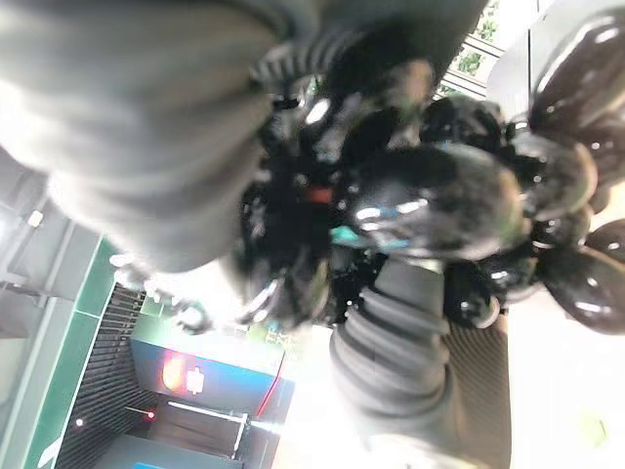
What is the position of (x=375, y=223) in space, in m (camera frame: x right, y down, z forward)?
(0.019, -0.006, 0.075)

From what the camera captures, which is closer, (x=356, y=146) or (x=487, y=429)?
(x=356, y=146)

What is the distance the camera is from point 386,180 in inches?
2.88

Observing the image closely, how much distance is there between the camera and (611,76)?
0.268 feet

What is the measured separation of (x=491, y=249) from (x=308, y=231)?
1.89 inches

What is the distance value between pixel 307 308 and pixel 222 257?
0.025 m

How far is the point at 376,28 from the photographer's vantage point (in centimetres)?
6.3

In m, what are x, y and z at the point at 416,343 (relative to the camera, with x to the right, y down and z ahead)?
(0.040, 0.032, 0.104)

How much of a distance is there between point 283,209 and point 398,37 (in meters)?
0.045

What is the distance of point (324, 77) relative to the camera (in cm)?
7.3

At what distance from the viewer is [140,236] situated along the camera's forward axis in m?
0.063

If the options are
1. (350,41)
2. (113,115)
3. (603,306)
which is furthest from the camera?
(603,306)

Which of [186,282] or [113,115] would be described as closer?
[113,115]

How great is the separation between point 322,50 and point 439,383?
111 millimetres

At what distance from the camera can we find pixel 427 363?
0.105 metres

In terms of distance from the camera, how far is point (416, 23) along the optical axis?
0.205 ft

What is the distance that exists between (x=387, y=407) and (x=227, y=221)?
91mm

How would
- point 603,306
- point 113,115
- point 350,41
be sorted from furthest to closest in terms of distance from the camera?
point 603,306
point 350,41
point 113,115

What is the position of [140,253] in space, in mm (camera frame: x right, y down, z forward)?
(-34, 1, 67)

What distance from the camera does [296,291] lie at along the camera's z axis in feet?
0.251

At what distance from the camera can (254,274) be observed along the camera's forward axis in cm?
7.8

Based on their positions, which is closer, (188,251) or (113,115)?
(113,115)

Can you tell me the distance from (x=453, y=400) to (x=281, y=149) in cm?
11.2
